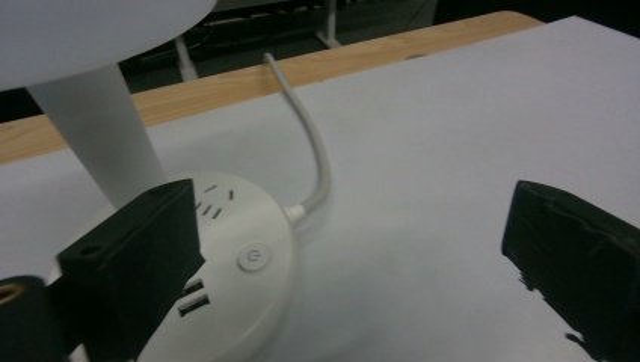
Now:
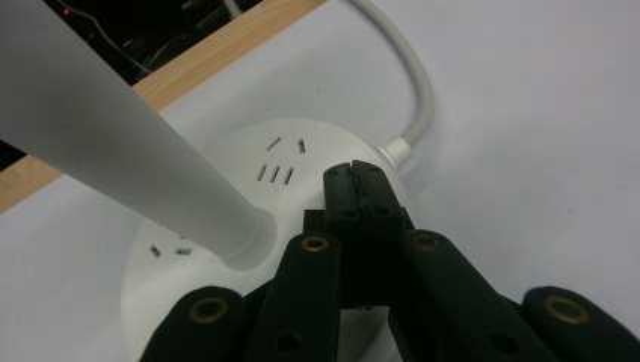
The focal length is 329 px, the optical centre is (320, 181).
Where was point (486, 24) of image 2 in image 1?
[373, 145]
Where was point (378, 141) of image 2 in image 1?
[286, 204]
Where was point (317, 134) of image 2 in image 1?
[244, 189]
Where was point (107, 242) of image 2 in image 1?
[19, 241]
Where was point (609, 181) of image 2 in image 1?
[417, 258]
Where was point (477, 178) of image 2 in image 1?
[345, 243]
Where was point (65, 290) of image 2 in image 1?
out of view
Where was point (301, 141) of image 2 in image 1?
[231, 191]
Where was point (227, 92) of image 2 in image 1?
[174, 138]
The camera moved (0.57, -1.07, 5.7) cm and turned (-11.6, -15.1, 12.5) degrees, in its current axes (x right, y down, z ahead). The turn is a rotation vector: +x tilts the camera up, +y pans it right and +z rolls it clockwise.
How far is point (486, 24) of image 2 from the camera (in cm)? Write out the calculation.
Same point in image 1: (373, 145)
Lens distortion: small
Corrected for the turn = (373, 145) rotated by (11.6, 15.1, -12.5) degrees = (454, 47)
Shift in x = 454 − 486 = -32 px
Pixels from centre = 454 − 320 = 134 px
Depth = (focal length × move right − pixels from centre × move ahead) / shift = (329 × 0.57 − 134 × 5.7) / (-32) = (187.53 − 763.8) / (-32) = -576.27 / (-32) = 18.0 cm
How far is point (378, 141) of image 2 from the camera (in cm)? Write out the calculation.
Same point in image 1: (286, 204)
Lens distortion: small
Corrected for the turn = (286, 204) rotated by (11.6, 15.1, -12.5) degrees = (371, 134)
Shift in x = 371 − 378 = -7 px, too small to triangulate
Estimated depth ≈ 16.1 cm
